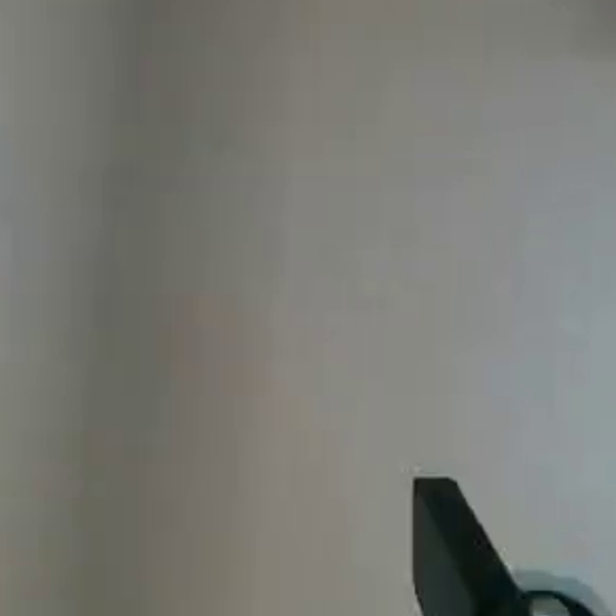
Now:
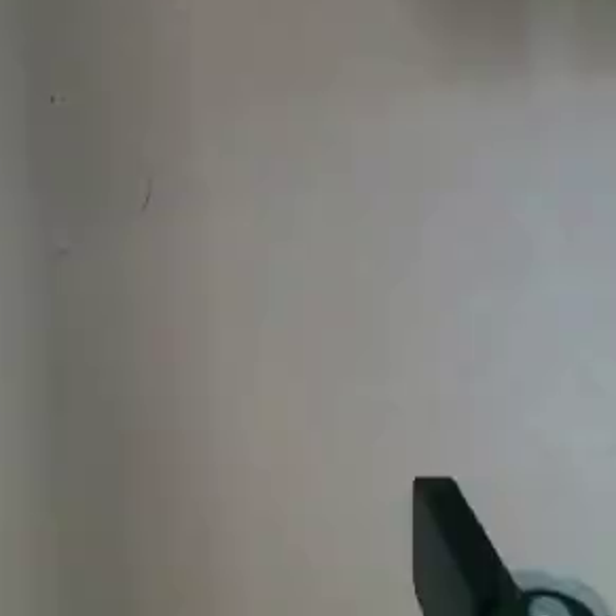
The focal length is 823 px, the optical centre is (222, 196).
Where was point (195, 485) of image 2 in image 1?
[230, 433]
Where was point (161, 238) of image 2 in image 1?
[242, 168]
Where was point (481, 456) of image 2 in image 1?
[541, 464]
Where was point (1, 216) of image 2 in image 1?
[79, 115]
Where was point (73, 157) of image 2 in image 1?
[164, 65]
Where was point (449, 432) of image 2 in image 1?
[511, 433]
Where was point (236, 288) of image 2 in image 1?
[311, 236]
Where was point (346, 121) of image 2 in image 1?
[465, 77]
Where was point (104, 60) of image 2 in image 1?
out of view
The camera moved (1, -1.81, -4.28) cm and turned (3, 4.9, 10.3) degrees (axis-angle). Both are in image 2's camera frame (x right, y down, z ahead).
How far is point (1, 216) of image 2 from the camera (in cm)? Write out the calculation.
Same point in image 1: (79, 115)
Lens distortion: small
Without the rotation = (79, 115) rotated by (-3, -4.9, -10.3) degrees = (-2, 191)
Shift in y = 191 - 216 = -25 px
Pixels from centre = 191 - 196 = -5 px
Depth = (focal length · move down - pixels from centre · move ahead) / shift = (823 · (-1.81) - (-5) · (-4.28)) / (-25) = (-1489.63 - 21.4) / (-25) = -1511.03 / (-25) = 60.4 cm
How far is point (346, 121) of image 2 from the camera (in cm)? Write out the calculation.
Same point in image 1: (465, 77)
Lens distortion: small
Without the rotation = (465, 77) rotated by (-3, -4.9, -10.3) degrees = (369, 88)
Shift in y = 88 - 121 = -33 px
Pixels from centre = 88 - 196 = -108 px
Depth = (focal length · move down - pixels from centre · move ahead) / shift = (823 · (-1.81) - (-108) · (-4.28)) / (-33) = (-1489.63 - 462.24) / (-33) = -1951.87 / (-33) = 59.1 cm
